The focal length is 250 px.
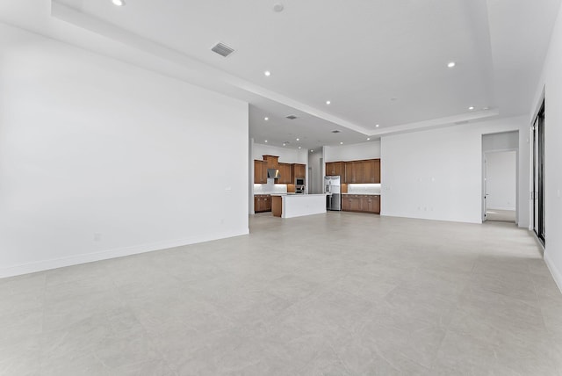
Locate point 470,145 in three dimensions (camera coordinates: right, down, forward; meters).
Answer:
(6.23, -1.40, 8.18)

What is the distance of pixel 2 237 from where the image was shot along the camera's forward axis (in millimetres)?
3254

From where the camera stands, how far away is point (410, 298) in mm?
2605

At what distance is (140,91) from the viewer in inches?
175

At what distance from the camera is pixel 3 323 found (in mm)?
2150

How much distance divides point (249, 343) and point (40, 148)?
13.1 ft

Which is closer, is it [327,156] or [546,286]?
[546,286]

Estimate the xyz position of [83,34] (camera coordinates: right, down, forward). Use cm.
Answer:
(-277, -216, 349)

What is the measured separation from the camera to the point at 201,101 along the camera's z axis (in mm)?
5281

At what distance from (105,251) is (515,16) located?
6.57 metres

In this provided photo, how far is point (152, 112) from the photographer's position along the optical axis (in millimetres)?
4602

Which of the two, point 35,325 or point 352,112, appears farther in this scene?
point 352,112

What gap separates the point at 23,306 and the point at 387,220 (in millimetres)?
8926

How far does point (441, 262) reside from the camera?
383cm

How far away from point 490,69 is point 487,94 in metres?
1.56

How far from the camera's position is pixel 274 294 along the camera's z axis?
2.71m

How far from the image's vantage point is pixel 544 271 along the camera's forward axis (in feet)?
11.2

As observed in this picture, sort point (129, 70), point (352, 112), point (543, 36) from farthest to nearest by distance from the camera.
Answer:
point (352, 112) > point (129, 70) > point (543, 36)

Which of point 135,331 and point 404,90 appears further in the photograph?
point 404,90

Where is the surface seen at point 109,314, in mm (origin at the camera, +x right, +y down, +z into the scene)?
(-1586, 1172, 2295)

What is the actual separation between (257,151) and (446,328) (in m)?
10.7

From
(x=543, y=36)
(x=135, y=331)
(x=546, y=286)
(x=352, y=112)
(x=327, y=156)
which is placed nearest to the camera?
(x=135, y=331)

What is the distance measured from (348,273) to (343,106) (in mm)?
5135
